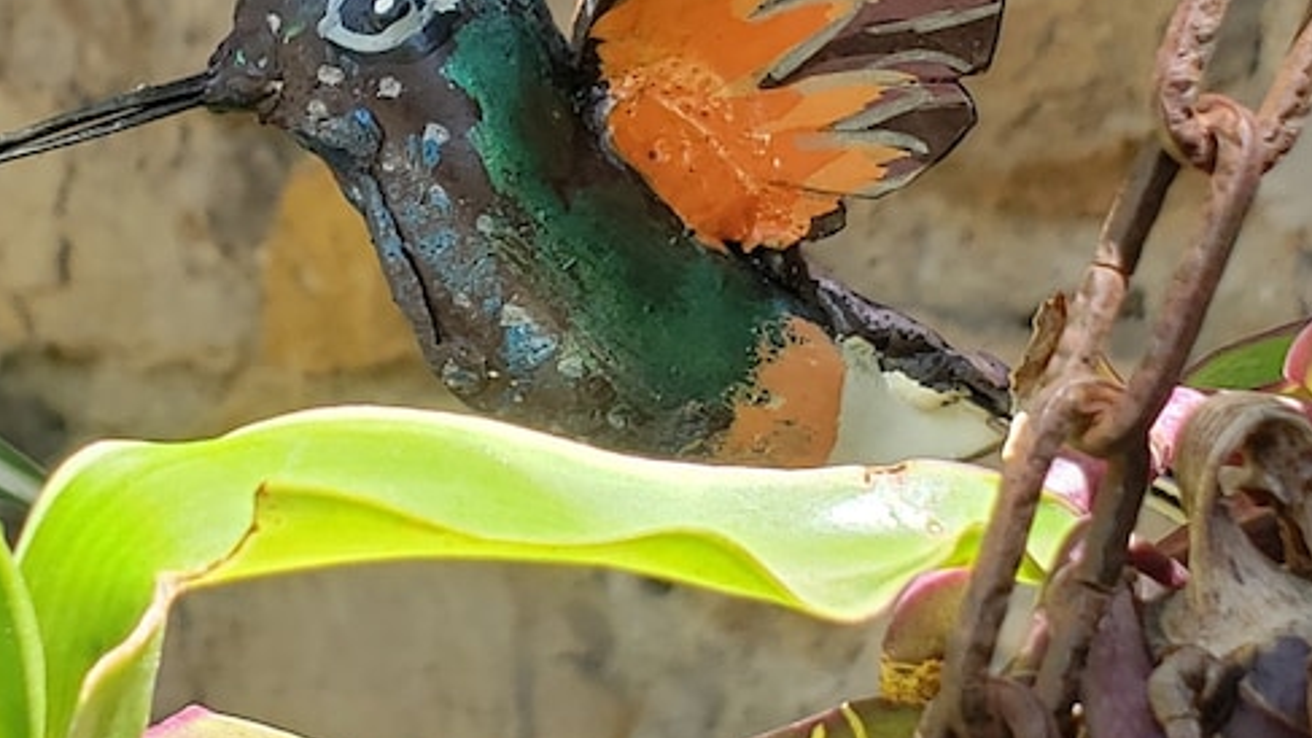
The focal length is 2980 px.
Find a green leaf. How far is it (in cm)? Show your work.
Position in the image: (467, 513)
Edge pixels: (30, 521), (1065, 513)
Apparent size = sqrt((1065 - 30)^2 + (521 - 513)^2) = 1035 px
Actual size ≈ 13.5 cm
Distance = focal length * actual size / apparent size = 2980 * 13.5 / 1035 = 38.9 cm
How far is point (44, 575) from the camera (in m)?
0.409
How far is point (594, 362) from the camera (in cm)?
58.6
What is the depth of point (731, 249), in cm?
59.3
